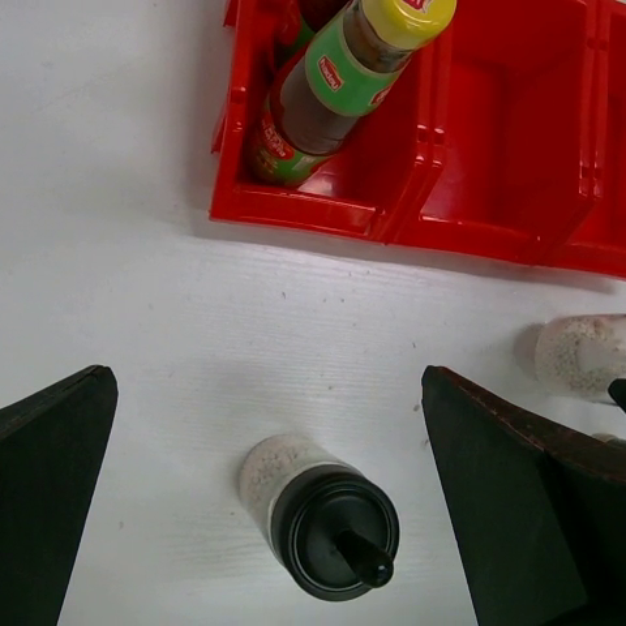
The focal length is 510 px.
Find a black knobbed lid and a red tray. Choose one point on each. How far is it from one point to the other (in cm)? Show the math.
Black knobbed lid: at (334, 534), depth ≈ 23.8 cm
Red tray: at (558, 163), depth ≈ 34.6 cm
Difference across the image ≈ 26.4 cm
Depth difference = 34.6 - 23.8 = 10.8 cm
Straight-line distance = √(difference across the image² + depth difference²) = √(26.4² + 10.8²) = 28.5 cm
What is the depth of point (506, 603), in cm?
9.6
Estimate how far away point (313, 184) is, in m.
0.357
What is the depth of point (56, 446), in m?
0.111
